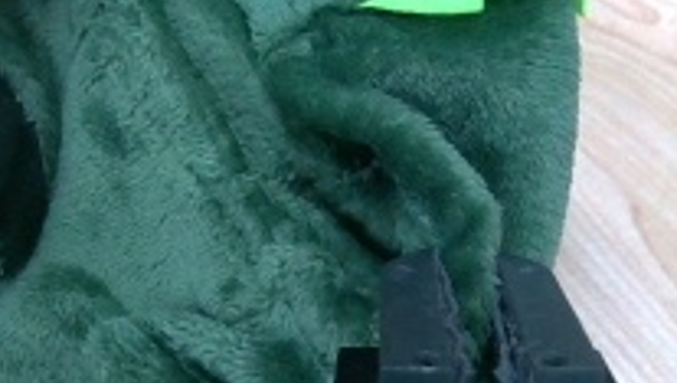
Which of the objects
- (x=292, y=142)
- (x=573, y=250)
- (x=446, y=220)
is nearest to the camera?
(x=446, y=220)

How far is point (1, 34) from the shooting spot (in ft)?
0.489

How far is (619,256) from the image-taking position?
0.185 meters

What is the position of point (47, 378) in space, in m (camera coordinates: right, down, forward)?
(-0.050, 0.032, 0.124)

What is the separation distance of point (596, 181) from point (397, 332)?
0.135 meters

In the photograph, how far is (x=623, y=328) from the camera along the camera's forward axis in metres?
0.176

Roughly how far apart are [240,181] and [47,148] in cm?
4.9

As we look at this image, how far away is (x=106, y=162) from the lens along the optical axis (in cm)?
13.1

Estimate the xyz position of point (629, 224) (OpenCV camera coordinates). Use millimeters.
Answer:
(80, 9, 190)

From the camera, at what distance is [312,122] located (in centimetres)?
12.4

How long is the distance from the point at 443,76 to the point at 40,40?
82mm

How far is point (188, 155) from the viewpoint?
123mm

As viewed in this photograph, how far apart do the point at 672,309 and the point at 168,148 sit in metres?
0.132

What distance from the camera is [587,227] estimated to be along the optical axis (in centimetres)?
19.1

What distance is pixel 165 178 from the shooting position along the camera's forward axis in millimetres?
124

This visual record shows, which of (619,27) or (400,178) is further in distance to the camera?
(619,27)

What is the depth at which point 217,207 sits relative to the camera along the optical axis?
0.388 feet

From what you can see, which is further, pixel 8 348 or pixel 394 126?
pixel 8 348

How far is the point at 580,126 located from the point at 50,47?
14.0cm

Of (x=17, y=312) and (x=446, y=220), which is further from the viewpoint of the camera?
(x=17, y=312)

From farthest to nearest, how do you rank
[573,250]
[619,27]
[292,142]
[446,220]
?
[619,27]
[573,250]
[292,142]
[446,220]

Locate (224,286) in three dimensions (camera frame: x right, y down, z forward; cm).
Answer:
(-1.8, 1.5, 11.2)

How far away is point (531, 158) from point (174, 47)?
0.067m
